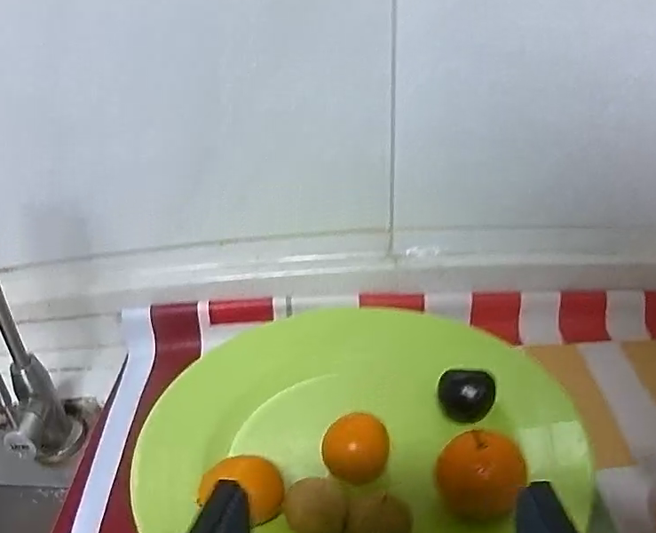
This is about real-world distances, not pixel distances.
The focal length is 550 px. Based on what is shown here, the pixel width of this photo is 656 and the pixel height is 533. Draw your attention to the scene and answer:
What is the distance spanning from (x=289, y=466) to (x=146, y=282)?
0.162 m

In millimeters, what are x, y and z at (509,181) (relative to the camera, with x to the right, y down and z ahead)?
(114, -56, 331)

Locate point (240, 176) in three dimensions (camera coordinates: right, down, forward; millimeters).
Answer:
(-53, -55, 325)

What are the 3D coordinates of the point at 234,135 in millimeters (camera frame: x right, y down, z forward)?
(-55, -78, 313)

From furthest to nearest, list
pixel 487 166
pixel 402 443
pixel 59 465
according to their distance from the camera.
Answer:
pixel 487 166 → pixel 59 465 → pixel 402 443

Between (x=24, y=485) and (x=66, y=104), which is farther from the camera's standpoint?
(x=66, y=104)

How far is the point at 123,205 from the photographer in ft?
1.083

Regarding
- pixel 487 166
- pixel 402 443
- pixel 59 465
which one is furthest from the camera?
pixel 487 166

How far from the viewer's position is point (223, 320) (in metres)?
0.341

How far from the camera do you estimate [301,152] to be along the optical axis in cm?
32.0

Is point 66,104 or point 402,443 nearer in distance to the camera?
point 402,443

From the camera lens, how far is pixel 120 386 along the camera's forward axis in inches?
12.53

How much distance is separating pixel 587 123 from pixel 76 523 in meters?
0.370

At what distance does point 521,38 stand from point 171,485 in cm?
30.3

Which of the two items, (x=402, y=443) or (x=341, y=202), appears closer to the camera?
(x=402, y=443)

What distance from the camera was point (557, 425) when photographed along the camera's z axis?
0.244m

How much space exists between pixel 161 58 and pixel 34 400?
0.669 feet

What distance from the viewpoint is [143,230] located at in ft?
1.111

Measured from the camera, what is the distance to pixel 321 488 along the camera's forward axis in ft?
0.683

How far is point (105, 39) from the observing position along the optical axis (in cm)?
27.9

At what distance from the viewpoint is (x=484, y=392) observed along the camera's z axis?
25.8 centimetres

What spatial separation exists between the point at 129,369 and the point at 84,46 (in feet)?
0.664

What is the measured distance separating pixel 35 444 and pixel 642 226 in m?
0.414
